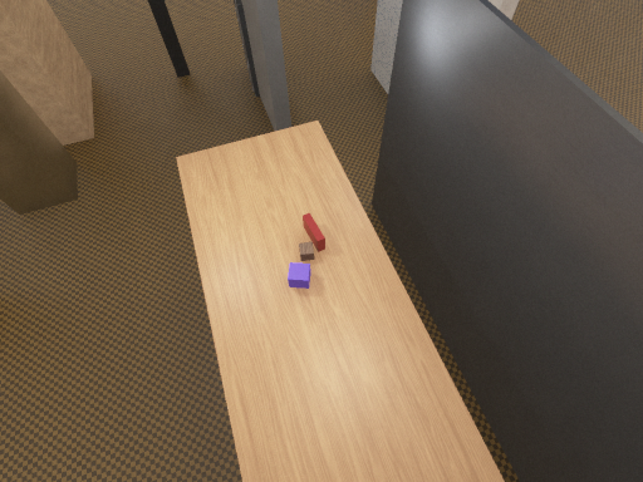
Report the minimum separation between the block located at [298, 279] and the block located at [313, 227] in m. 0.074 m.
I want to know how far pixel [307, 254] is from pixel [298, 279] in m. 0.095 m.
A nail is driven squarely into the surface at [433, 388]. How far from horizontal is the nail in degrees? 90°.
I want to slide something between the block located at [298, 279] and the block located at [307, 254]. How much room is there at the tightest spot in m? 0.035 m.
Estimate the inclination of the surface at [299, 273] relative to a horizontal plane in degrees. 2°.
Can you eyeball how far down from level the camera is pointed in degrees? 59°.
